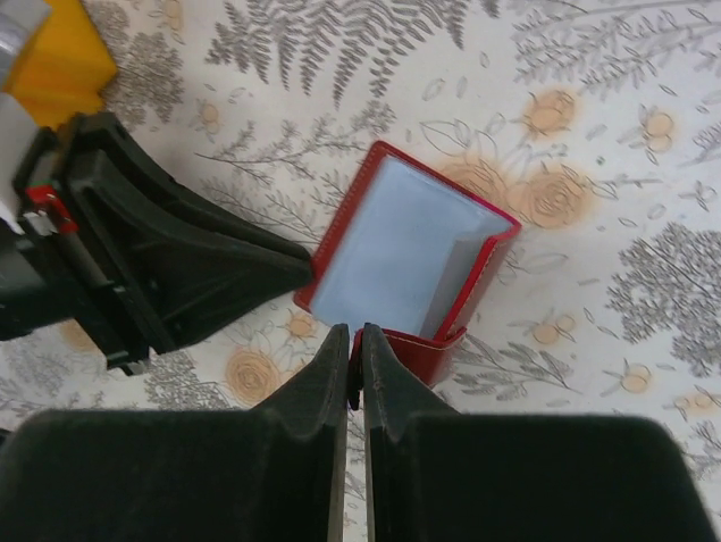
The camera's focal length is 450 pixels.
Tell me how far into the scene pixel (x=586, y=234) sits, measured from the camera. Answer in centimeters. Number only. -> 20.9
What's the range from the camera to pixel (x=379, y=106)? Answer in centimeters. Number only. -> 22.6
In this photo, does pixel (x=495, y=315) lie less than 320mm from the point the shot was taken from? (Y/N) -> Y
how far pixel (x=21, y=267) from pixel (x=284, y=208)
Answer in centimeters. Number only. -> 12.6
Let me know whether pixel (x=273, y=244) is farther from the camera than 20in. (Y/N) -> N
